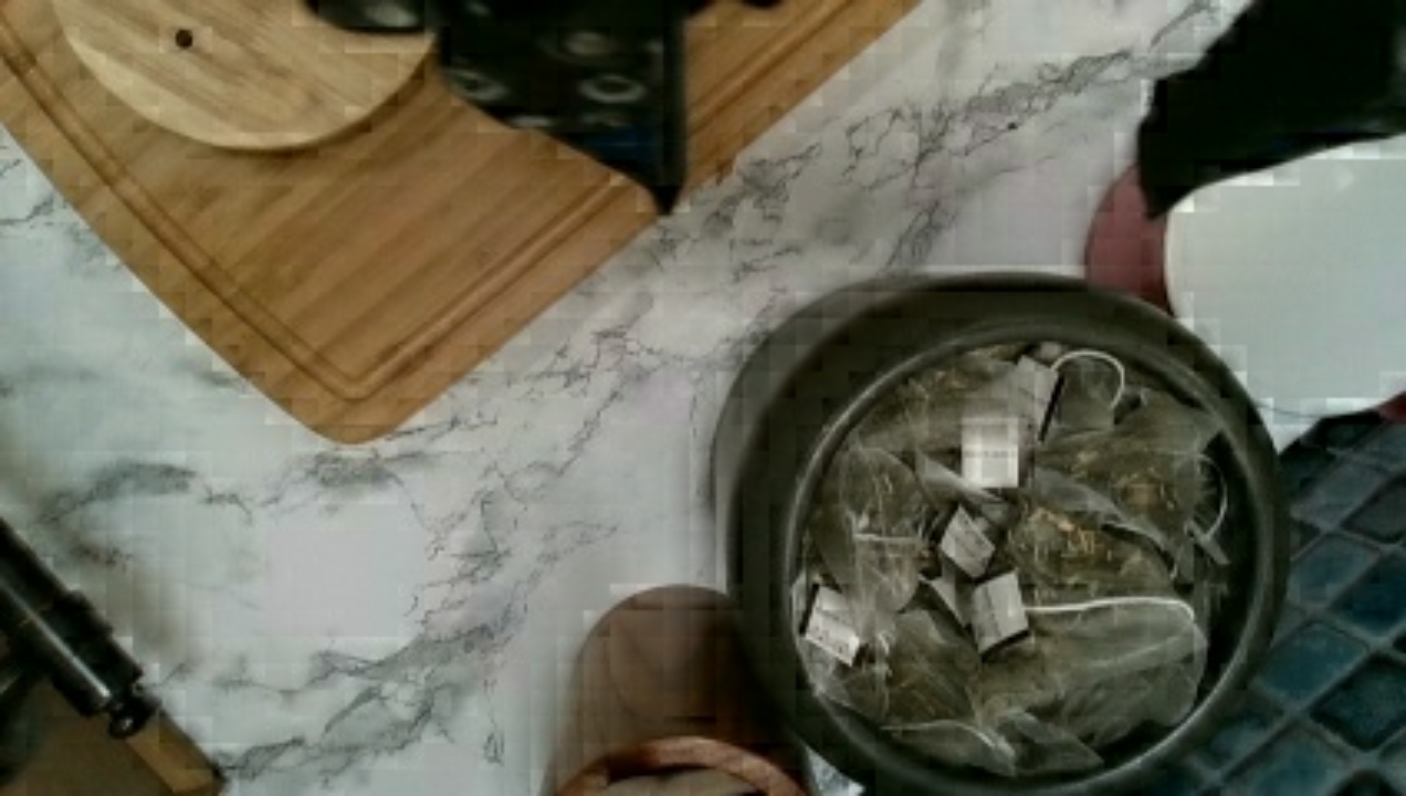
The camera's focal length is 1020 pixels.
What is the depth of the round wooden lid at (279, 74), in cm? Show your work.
Actual span ~ 10.8 cm
Edge pixels: (97, 74), (412, 74)
Span in the image = 412 - 97 = 315 px
Distance = focal length * actual span / span in the image = 1020 * 10.8 / 315 = 35.0 cm
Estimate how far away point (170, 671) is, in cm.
41.7
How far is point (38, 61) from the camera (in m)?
0.379
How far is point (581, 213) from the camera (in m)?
0.394
